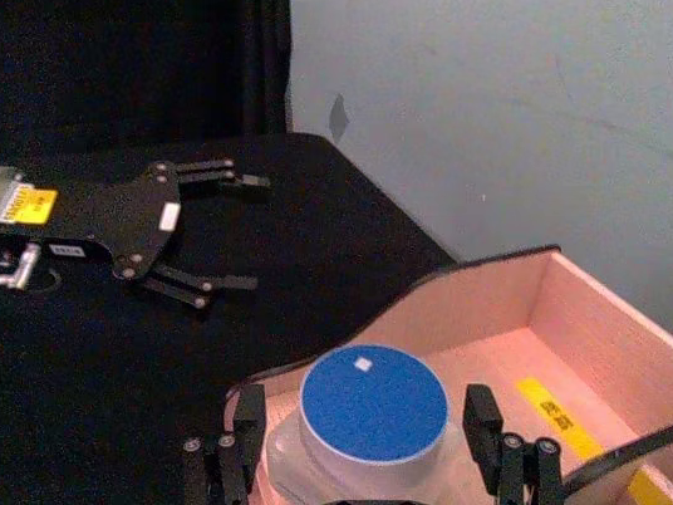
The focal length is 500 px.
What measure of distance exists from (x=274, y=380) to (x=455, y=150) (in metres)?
0.33

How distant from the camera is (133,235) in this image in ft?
0.92

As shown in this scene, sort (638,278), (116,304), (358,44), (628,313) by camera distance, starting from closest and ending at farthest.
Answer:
(628,313) < (638,278) < (116,304) < (358,44)

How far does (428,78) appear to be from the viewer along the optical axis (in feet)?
1.64

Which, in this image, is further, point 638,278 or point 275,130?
point 275,130

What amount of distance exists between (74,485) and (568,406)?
281 mm

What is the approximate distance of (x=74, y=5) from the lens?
0.72 meters

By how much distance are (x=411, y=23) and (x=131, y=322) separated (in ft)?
1.31

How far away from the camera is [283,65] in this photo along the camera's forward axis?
87.2 cm

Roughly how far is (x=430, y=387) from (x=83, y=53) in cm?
81.5

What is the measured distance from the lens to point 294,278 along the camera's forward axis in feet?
1.55

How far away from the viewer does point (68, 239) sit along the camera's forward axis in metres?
0.27

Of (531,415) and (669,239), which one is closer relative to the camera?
(531,415)

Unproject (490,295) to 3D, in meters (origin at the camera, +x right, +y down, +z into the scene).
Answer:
(0.084, 0.024, 0.268)

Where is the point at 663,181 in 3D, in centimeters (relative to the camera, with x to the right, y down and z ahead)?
(19.8, -4.3, 29.3)

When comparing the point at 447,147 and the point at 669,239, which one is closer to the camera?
the point at 669,239

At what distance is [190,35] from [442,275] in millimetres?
737

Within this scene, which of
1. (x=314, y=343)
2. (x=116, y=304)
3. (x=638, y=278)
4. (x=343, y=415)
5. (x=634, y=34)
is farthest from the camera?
(x=116, y=304)

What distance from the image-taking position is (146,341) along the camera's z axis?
394 mm

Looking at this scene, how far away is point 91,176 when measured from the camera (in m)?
0.66

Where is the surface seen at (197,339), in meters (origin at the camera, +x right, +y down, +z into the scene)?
(-0.111, 0.070, 0.398)

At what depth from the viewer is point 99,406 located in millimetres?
341

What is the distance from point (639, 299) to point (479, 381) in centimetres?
14.6
